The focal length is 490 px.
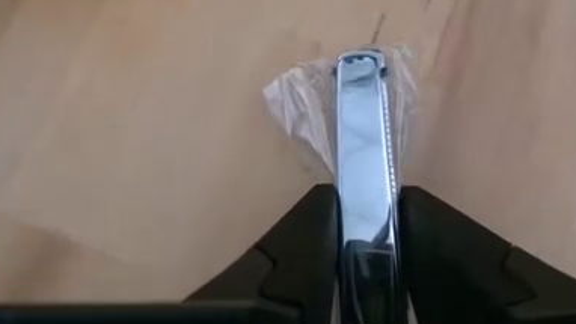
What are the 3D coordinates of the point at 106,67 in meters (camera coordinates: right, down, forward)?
(-0.046, -0.025, 0.127)

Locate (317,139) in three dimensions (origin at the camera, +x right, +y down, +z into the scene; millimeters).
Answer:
(7, -6, 118)

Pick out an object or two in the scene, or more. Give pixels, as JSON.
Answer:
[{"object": "clear wrapper", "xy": [306, 104]}]

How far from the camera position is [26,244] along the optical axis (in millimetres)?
120

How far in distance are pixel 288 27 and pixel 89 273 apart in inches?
3.00

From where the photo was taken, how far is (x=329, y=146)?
116mm

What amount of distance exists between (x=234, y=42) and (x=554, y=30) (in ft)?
0.275

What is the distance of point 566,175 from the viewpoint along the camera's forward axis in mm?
113

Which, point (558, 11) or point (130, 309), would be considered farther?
point (558, 11)

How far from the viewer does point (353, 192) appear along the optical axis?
0.339 feet

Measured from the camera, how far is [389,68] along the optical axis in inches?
4.78

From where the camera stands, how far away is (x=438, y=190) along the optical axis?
4.52 inches

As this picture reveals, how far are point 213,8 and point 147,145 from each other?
40mm

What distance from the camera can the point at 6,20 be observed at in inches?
5.20

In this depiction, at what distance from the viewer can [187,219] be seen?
0.118m

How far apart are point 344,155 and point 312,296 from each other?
0.141 ft

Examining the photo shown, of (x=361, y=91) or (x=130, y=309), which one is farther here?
(x=361, y=91)

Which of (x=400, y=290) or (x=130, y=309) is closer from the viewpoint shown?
(x=130, y=309)
